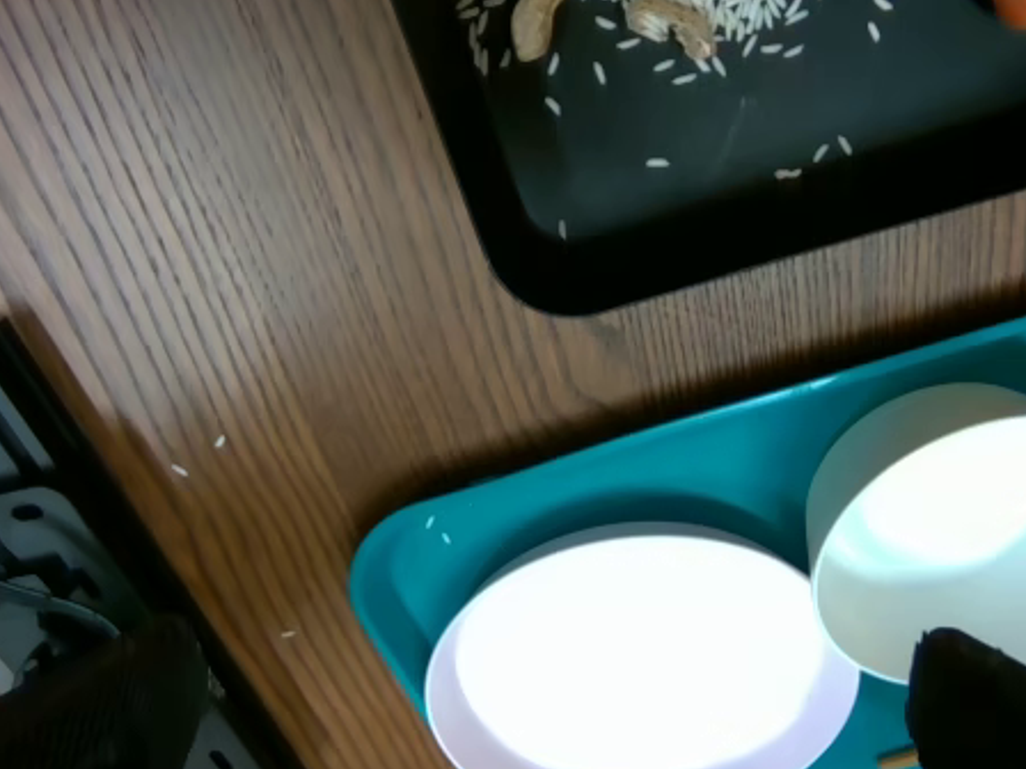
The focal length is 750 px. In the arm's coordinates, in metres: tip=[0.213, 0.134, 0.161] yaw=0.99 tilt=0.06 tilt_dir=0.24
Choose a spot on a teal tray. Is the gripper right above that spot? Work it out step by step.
Teal tray: at (717, 470)
Spot straight below the gripper: (537, 275)
Error right in the image ~ 0.071 m
Error up in the image ~ -0.088 m
Image right, in the arm's axes = (cos(yaw), sin(yaw)) = (cos(0.99), sin(0.99)) = (0.549, 0.836)
Image up, in the arm's axes = (-sin(yaw), cos(yaw)) = (-0.836, 0.549)
Move = error right * image right + error up * image up = 0.071 * (0.549, 0.836) + (-0.088) * (-0.836, 0.549) = (0.113, 0.011) m
Target = tip + move = (0.213, 0.134) + (0.113, 0.011) = (0.326, 0.145) m
Distance to move = sqrt(0.113**2 + 0.011**2) = 0.114 m
Lined up (within 0.02 m)? 0.114 >= 0.02, so no
